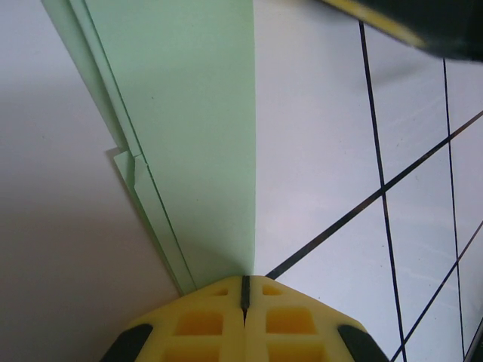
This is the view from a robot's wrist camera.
1. how far is the green paper at pixel x=179, y=56 off the gripper centerline, left or right? A rough figure will do.
2 centimetres to the left
